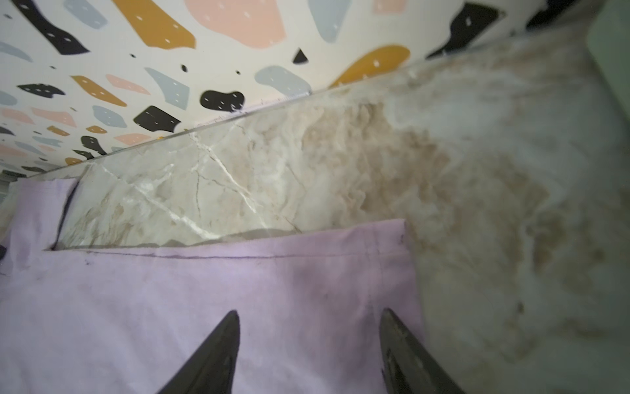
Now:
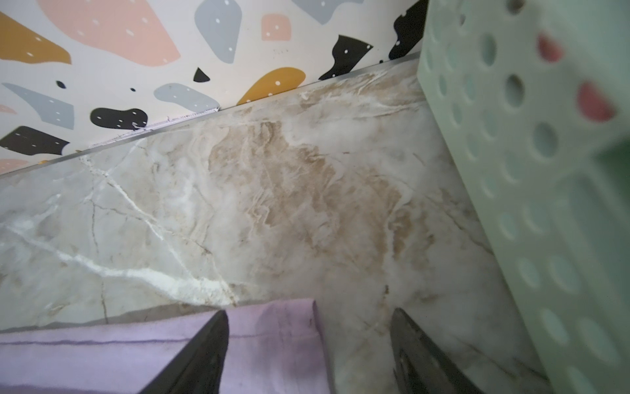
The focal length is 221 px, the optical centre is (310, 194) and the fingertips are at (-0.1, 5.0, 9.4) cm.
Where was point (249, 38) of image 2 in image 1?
[358, 13]
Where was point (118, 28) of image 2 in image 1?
[238, 10]
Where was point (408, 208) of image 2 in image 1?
[560, 211]
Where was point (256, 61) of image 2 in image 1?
[358, 39]
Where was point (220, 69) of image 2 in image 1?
[320, 49]
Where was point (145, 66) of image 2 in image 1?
[253, 48]
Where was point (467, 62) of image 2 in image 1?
out of view
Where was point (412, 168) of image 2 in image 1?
[568, 161]
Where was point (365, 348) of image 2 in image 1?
[485, 372]
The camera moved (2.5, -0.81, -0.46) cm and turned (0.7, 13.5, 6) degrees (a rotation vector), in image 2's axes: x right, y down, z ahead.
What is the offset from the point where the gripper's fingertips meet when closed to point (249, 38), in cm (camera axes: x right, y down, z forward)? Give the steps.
Same point in image 1: (358, 13)
Lens distortion: small
Without the rotation = (358, 13) rotated by (-0.7, -13.5, -6) degrees = (287, 19)
Shift in x = 287 - 249 = 38 px
Pixels from centre = 287 - 310 = -23 px
Depth = (focal length · move right - pixels from centre · move ahead) / shift = (221 · 2.5 - (-23) · (-0.46)) / 38 = (552.5 - 10.58) / 38 = 541.92 / 38 = 14.3 cm
Right of the camera ≈ -3.9 cm
Down from the camera ≈ -9.5 cm
Offset = (right, down, depth) - fingertips = (-3.9, -9.5, 14.3) - (-0.1, 5.0, 9.4) = (-3.8, -14.5, 4.9) cm
Between the fingers? no
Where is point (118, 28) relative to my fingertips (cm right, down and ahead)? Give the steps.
Same point in image 1: (238, 10)
Lens distortion: small
Without the rotation = (238, 10) rotated by (-0.7, -13.5, -6) degrees = (153, 4)
Shift in x = 153 - 118 = 35 px
Pixels from centre = 153 - 310 = -157 px
Depth = (focal length · move right - pixels from centre · move ahead) / shift = (221 · 2.5 - (-157) · (-0.46)) / 35 = (552.5 - 72.22) / 35 = 480.28 / 35 = 13.7 cm
Right of the camera ≈ -11.9 cm
Down from the camera ≈ -9.7 cm
Offset = (right, down, depth) - fingertips = (-11.9, -9.7, 13.7) - (-0.1, 5.0, 9.4) = (-11.8, -14.7, 4.3) cm
Between the fingers? no
